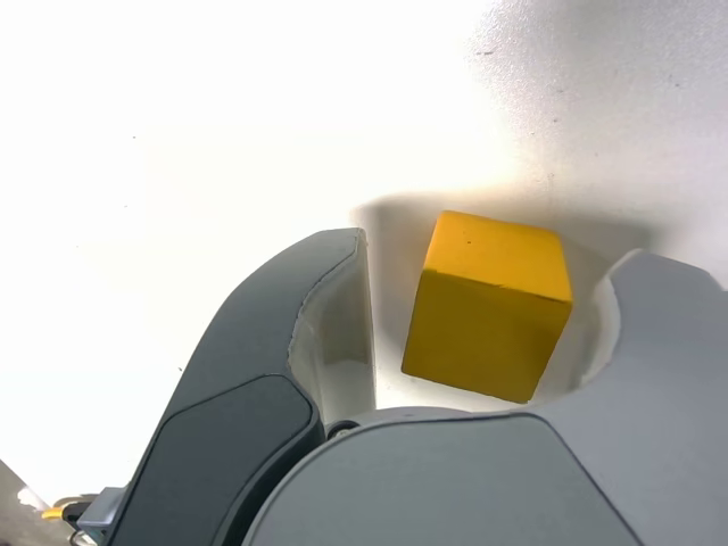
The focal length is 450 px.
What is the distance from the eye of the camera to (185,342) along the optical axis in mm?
227

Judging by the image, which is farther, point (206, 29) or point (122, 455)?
point (122, 455)

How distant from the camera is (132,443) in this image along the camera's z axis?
30.0cm

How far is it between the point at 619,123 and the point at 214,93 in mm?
127

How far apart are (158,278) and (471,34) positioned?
167 millimetres

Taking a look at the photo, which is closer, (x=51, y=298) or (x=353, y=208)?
(x=353, y=208)

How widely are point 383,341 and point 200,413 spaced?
0.403ft

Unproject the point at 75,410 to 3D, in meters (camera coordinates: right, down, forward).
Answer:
(-0.193, 0.093, 0.298)

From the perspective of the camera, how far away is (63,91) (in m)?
0.168

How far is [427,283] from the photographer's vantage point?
0.123 m

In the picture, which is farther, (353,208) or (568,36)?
(353,208)

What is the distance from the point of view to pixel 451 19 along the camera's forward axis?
0.397 ft

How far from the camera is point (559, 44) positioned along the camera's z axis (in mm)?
117

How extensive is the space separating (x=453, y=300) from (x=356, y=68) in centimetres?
7.6

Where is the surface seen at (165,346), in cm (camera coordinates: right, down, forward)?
(-10.3, 3.8, 23.4)

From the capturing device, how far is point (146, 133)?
0.168 meters

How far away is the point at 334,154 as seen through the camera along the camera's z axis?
0.496 feet

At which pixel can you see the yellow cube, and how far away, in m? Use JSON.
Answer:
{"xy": [490, 300], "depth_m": 0.120}
